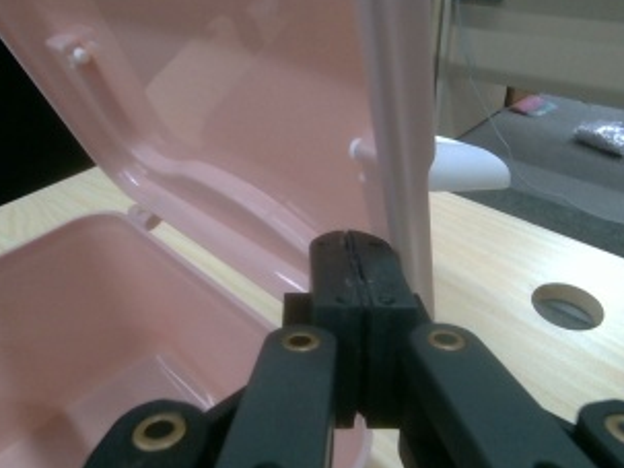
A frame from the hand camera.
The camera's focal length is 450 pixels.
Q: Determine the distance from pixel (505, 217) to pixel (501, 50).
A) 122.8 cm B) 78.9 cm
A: A
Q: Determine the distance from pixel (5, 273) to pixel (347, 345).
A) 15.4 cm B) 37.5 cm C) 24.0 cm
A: C
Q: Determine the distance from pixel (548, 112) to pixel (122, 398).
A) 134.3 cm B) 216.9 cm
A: B
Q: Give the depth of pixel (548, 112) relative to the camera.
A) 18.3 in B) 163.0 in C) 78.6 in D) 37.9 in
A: C
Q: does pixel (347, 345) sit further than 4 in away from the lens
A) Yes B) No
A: B
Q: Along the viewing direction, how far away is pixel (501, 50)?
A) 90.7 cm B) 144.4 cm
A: B
